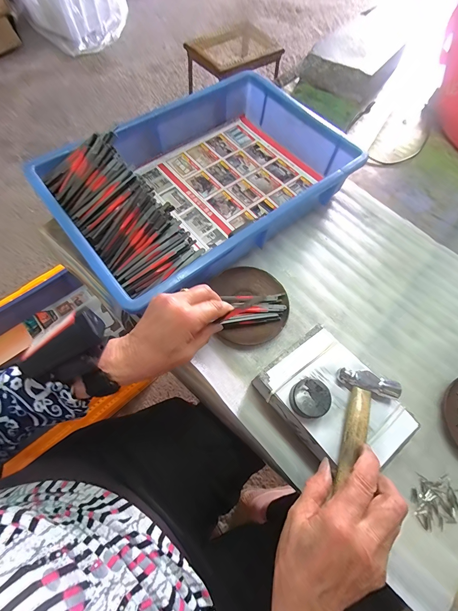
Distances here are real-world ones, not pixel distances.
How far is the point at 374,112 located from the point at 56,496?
867 millimetres

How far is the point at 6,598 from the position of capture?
0.524ft

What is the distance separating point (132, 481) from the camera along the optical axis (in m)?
0.373

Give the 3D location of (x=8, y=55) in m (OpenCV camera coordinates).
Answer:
(-1.131, -1.285, 1.455)

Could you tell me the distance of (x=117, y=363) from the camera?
26.9 cm

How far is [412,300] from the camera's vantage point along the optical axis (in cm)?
42.2

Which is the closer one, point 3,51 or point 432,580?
point 432,580

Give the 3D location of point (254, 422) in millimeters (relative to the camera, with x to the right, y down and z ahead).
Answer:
(30, 138, 335)

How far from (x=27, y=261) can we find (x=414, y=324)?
1.279 metres

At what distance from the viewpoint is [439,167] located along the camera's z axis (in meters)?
0.556

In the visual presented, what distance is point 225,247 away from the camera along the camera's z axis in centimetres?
35.4

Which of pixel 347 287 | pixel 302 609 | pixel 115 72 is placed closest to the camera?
pixel 302 609

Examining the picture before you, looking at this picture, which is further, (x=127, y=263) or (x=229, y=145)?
(x=229, y=145)

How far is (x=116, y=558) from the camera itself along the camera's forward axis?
0.771ft

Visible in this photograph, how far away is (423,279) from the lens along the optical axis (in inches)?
17.21

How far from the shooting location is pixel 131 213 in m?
0.373

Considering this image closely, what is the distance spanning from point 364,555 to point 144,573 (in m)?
0.176

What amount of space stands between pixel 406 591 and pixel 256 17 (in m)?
2.656

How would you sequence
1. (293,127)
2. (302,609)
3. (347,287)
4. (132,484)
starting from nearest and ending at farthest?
1. (302,609)
2. (132,484)
3. (347,287)
4. (293,127)

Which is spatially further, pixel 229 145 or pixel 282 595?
pixel 229 145

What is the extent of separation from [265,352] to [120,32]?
2158 mm

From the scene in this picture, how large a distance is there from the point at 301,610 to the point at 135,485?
0.240 meters

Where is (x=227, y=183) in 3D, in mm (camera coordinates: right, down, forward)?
(-4, -216, 501)
